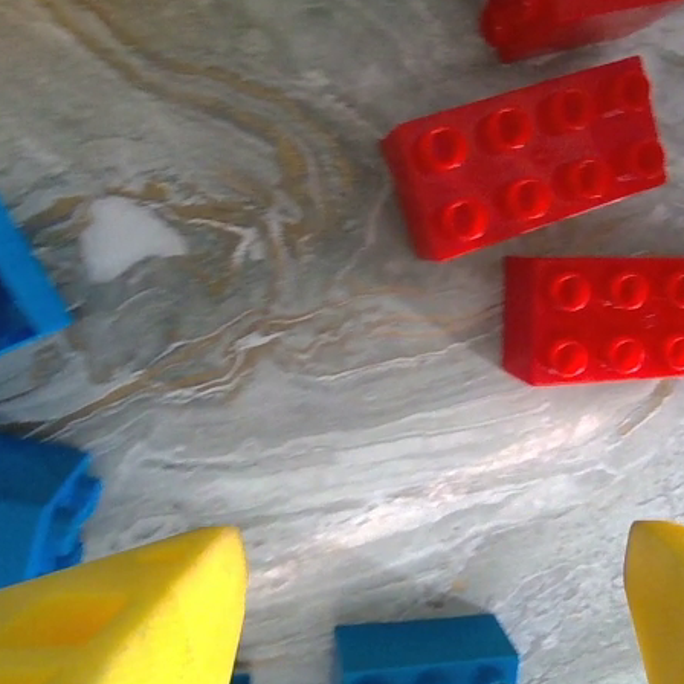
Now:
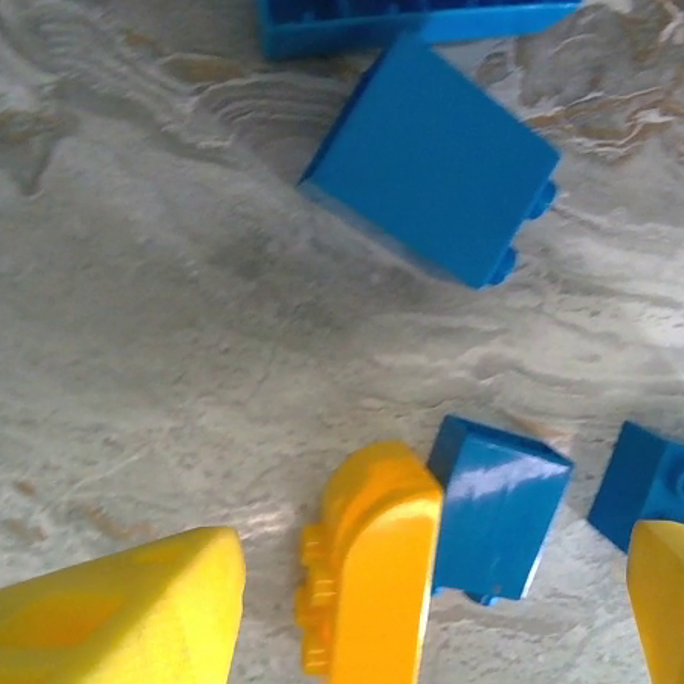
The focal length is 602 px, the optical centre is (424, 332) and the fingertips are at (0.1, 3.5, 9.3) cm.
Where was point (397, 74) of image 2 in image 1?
out of view
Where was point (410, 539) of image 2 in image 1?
out of view
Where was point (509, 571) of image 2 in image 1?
out of view
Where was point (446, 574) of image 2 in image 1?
out of view
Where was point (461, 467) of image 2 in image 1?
out of view
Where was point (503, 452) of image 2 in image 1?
out of view
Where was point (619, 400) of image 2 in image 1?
[320, 610]
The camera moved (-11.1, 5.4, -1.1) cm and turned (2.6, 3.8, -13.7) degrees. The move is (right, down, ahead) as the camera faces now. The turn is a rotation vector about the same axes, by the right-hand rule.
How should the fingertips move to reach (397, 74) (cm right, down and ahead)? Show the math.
Match in image 1: out of view, so can't triangulate
Depth by eye ≈ 10.5 cm
Right of the camera = (x − centre x) × depth ÷ focal length = (397 − 424) × 10.5 ÷ 602 = -0.5 cm
Down from the camera = (y − centre y) × depth ÷ focal length = (74 − 332) × 10.5 ÷ 602 = -4.5 cm
From the fingertips = (right, down, depth) − fingertips = (-0.5, -4.5, 10.5) − (0.1, 3.5, 9.3) = (-0.6, -8.0, 1.2) cm
Between the fingers? no
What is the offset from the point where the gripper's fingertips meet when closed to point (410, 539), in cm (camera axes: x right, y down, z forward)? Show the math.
Match in image 1: out of view, so can't triangulate
Depth by eye ≈ 12.1 cm
Right of the camera = (x − centre x) × depth ÷ focal length = (410 − 424) × 12.1 ÷ 602 = -0.3 cm
Down from the camera = (y − centre y) × depth ÷ focal length = (539 − 332) × 12.1 ÷ 602 = 4.2 cm
From the fingertips = (right, down, depth) − fingertips = (-0.3, 4.2, 12.1) − (0.1, 3.5, 9.3) = (-0.4, 0.7, 2.8) cm
Between the fingers? no
